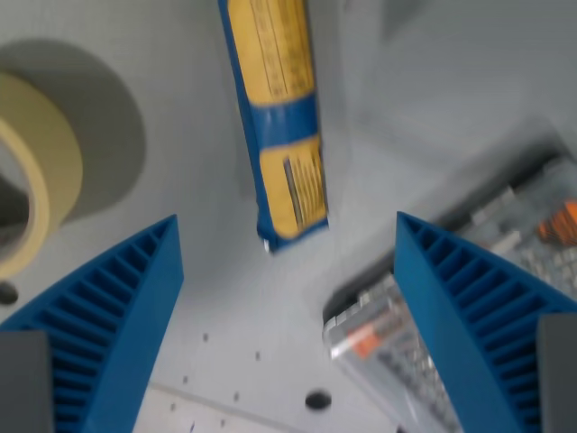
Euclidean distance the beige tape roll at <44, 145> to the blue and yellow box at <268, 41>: 0.11 m
